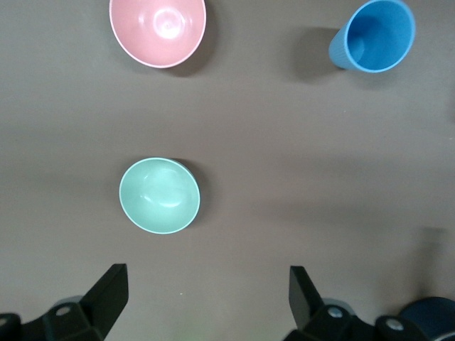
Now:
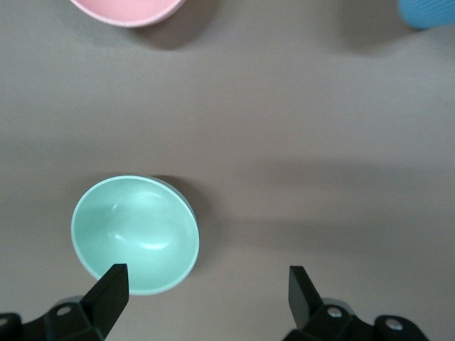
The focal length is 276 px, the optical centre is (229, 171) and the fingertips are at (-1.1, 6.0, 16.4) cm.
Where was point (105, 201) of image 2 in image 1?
[139, 174]
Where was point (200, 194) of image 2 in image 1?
[201, 172]
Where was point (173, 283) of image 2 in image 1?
[181, 228]
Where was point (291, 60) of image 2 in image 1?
[261, 85]
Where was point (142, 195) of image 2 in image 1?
[163, 170]
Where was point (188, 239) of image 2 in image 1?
[192, 201]
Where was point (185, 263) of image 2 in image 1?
[190, 216]
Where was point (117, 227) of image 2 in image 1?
[146, 191]
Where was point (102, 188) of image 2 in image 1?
[139, 165]
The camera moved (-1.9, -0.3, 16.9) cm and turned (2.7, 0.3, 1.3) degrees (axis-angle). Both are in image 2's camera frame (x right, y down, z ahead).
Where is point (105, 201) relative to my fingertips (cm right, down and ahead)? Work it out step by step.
Match in image 1: (139, 174)
Lens distortion: small
With the camera's turn undone = (139, 174) rotated by (-2.7, -0.3, -1.3) degrees = (137, 189)
Disparity in x = 137 - 105 = 32 px
Pixels from centre = 137 - 229 = -92 px
Depth = (focal length × move right - pixels from centre × move ahead) / disparity = (276 × (-1.9) - (-92) × 16.9) / 32 = (-524.4 - (-1554.8)) / 32 = 1030.4 / 32 = 32.2 cm
Right of the camera = (x - centre x) × depth / focal length = (105 - 229) × 32.2 / 276 = -14.5 cm
Down from the camera = (y - centre y) × depth / focal length = (201 - 171) × 32.2 / 276 = 3.5 cm
Offset = (right, down, depth) - fingertips = (-14.5, 3.5, 32.2) - (-1.1, 6.0, 16.4) = (-13.4, -2.5, 15.8) cm
If I closed now, would that point be between the fingertips? no
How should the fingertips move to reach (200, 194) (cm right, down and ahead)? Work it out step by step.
Match in image 1: (201, 172)
Lens distortion: small
With the camera's turn undone = (201, 172) rotated by (-2.7, -0.3, -1.3) degrees = (200, 186)
Disparity in y = 186 - 194 = -8 px, too small to triangulate
Depth by eye ≈ 33.1 cm
Right of the camera = (x - centre x) × depth / focal length = (200 - 229) × 33.1 / 276 = -3.5 cm
Down from the camera = (y - centre y) × depth / focal length = (194 - 171) × 33.1 / 276 = 2.8 cm
Offset = (right, down, depth) - fingertips = (-3.5, 2.8, 33.1) - (-1.1, 6.0, 16.4) = (-2.4, -3.2, 16.7) cm
If I closed now, would that point be between the fingertips? no
